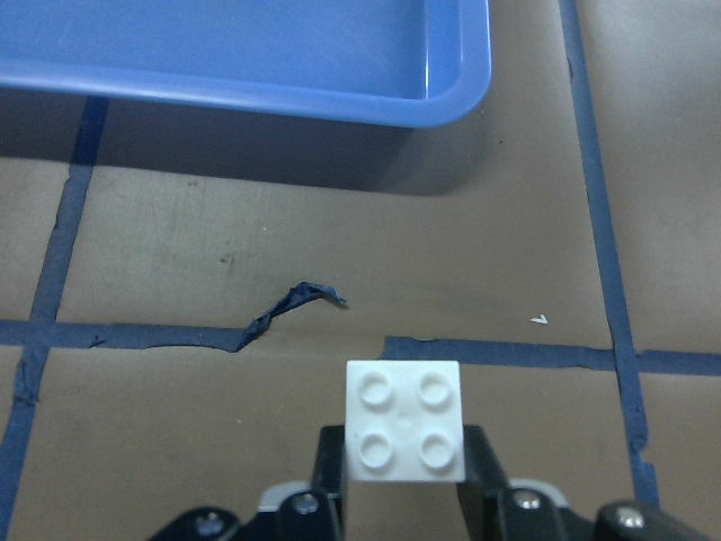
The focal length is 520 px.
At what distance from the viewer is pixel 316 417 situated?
0.202 meters

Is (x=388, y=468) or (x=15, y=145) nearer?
(x=388, y=468)

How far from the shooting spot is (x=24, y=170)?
226 mm

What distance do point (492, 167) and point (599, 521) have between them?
174mm

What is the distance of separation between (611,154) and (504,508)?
207 mm

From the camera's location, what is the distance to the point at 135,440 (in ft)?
0.632

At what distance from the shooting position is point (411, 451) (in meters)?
0.144

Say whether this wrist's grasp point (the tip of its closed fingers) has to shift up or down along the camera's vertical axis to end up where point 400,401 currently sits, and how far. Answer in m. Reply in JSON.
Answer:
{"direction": "up", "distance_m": 0.021}

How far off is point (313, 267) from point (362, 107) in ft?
0.228

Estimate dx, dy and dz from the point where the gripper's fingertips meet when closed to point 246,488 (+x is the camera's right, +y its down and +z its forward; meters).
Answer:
(-0.054, 0.022, 0.030)

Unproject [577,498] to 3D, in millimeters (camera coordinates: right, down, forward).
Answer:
(82, 87, 200)

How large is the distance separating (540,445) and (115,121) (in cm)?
23.1

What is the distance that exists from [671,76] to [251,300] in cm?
25.5

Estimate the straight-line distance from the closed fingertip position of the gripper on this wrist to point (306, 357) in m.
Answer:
0.064

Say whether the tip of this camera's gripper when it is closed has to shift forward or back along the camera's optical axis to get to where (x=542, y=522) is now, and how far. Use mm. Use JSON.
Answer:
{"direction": "back", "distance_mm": 55}

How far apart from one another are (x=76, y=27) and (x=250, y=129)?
4.08 inches

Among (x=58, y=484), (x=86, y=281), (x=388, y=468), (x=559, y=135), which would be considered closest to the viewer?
(x=388, y=468)

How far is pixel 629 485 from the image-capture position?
0.204m

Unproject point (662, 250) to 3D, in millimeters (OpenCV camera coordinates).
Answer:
(140, -9, 244)

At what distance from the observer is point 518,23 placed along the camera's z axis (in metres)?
0.288

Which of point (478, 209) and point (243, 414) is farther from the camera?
point (478, 209)

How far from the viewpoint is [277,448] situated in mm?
196

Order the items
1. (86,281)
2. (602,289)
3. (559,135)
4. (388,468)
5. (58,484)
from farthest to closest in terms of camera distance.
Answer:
1. (559,135)
2. (602,289)
3. (86,281)
4. (58,484)
5. (388,468)

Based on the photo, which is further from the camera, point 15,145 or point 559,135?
point 559,135

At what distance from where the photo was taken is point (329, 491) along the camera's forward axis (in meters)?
0.120

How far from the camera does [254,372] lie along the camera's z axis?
0.206m

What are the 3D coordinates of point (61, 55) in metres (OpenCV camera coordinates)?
(-0.144, -0.102, 0.249)
